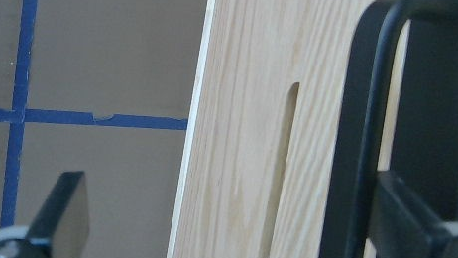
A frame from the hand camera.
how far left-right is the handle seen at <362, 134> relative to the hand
right by 1.5 inches
